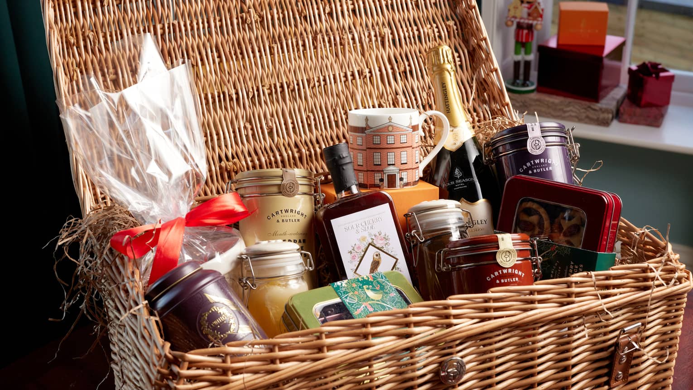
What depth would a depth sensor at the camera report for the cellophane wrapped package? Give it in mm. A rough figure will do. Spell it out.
one thousand sixty-one millimetres
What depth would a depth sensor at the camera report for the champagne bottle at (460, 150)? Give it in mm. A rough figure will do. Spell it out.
one thousand two hundred fifty millimetres
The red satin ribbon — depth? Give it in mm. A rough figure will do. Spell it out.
nine hundred eighty-four millimetres
